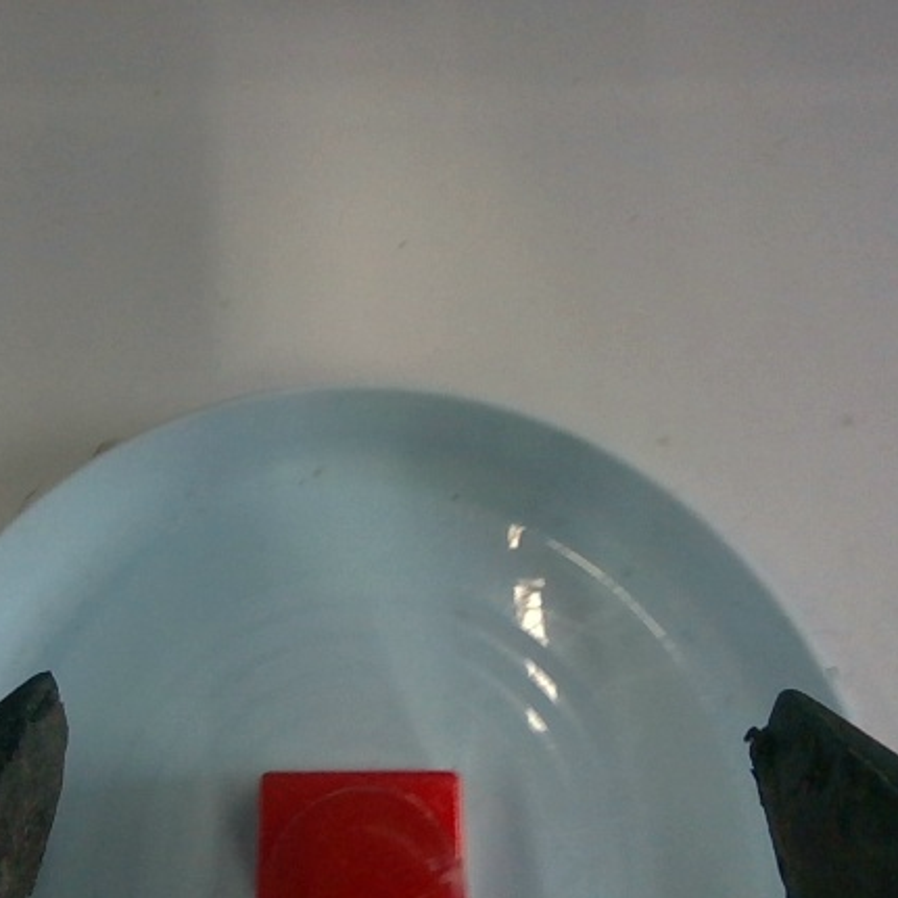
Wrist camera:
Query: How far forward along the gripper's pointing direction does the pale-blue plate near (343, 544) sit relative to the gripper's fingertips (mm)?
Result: 76 mm
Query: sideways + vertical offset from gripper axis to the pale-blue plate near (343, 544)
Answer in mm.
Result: 9 mm to the left, then 24 mm down
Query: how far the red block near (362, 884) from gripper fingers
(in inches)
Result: 1 in
